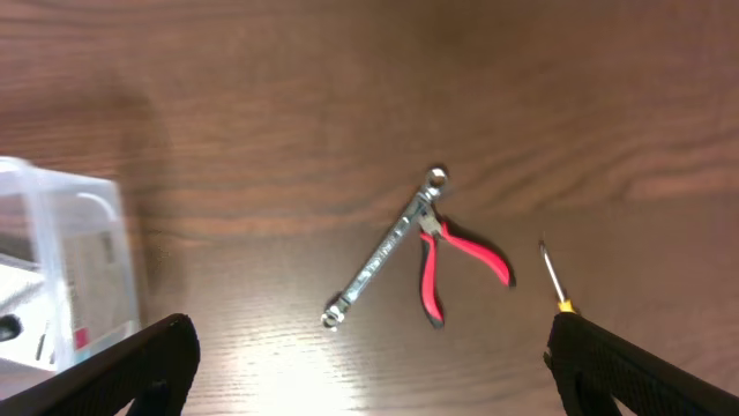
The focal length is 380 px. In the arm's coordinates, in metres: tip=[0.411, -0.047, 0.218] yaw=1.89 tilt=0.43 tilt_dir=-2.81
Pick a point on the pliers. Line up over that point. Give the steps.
Pliers: pixel (434, 229)
Where the gripper would land: (368, 248)
Offset right in the picture ≈ 0.055 m
Offset up in the picture ≈ 0.017 m
Picture right, in the arm's axes = (cos(yaw), sin(yaw)) = (cos(1.89), sin(1.89)) = (-0.314, 0.949)
Picture up, in the arm's axes = (-sin(yaw), cos(yaw)) = (-0.949, -0.314)
Move = offset right · picture right + offset up · picture up = 0.055 · (-0.314, 0.949) + 0.017 · (-0.949, -0.314) = (-0.033, 0.047) m
Goal = tip + move = (0.411, -0.047) + (-0.033, 0.047) = (0.378, 0.000) m
Length of the move = √((-0.033)² + 0.047²) = 0.057 m
Already lined up (within 0.02 m)? 0.057 ≥ 0.02, so no
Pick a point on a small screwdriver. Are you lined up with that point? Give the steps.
Small screwdriver: pixel (566, 304)
Where the gripper would land: (368, 248)
Offset right in the picture ≈ 0.169 m
Offset up in the picture ≈ -0.047 m
Picture right, in the arm's axes = (cos(yaw), sin(yaw)) = (cos(1.89), sin(1.89)) = (-0.314, 0.949)
Picture up, in the arm's axes = (-sin(yaw), cos(yaw)) = (-0.949, -0.314)
Move = offset right · picture right + offset up · picture up = 0.169 · (-0.314, 0.949) + (-0.047) · (-0.949, -0.314) = (-0.008, 0.175) m
Goal = tip + move = (0.411, -0.047) + (-0.008, 0.175) = (0.403, 0.128) m
Length of the move = √((-0.008)² + 0.175²) = 0.175 m
Lined up (within 0.02 m)? 0.175 ≥ 0.02, so no
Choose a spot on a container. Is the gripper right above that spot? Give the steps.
Container: pixel (67, 290)
Where the gripper would land: (368, 248)
Offset right in the picture ≈ -0.198 m
Offset up in the picture ≈ -0.021 m
Picture right, in the arm's axes = (cos(yaw), sin(yaw)) = (cos(1.89), sin(1.89)) = (-0.314, 0.949)
Picture up, in the arm's axes = (-sin(yaw), cos(yaw)) = (-0.949, -0.314)
Move = offset right · picture right + offset up · picture up = -0.198 · (-0.314, 0.949) + (-0.021) · (-0.949, -0.314) = (0.082, -0.181) m
Goal = tip + move = (0.411, -0.047) + (0.082, -0.181) = (0.493, -0.228) m
Length of the move = √(0.082² + (-0.181)²) = 0.199 m
Lined up (within 0.02 m)? 0.199 ≥ 0.02, so no
